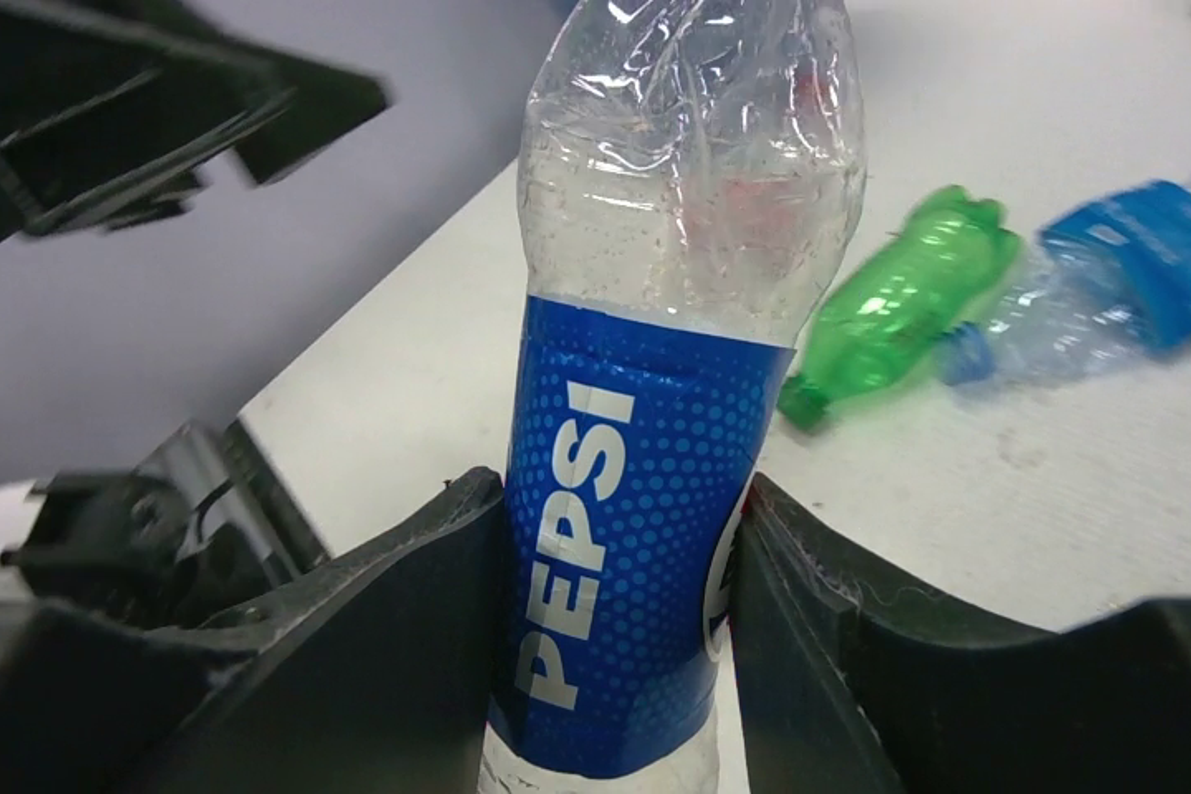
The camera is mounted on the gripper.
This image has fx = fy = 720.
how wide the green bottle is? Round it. 0.06 m
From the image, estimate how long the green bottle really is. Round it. 0.16 m
